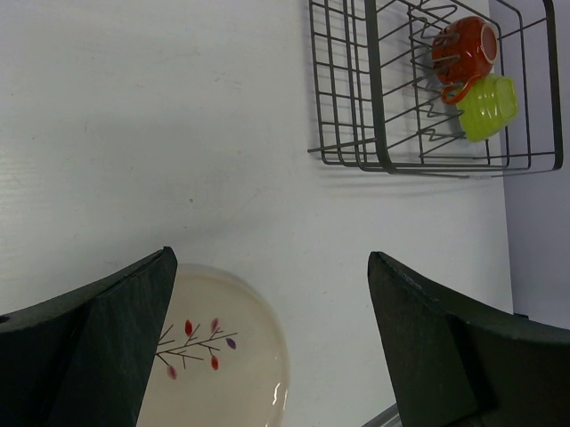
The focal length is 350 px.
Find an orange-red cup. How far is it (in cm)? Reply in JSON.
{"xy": [464, 49], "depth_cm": 43.4}
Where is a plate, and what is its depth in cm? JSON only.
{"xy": [220, 368], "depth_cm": 29.6}
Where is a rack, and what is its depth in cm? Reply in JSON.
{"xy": [377, 61], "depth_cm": 27.1}
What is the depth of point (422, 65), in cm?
45.9
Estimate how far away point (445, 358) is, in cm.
7.8
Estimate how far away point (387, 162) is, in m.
0.276
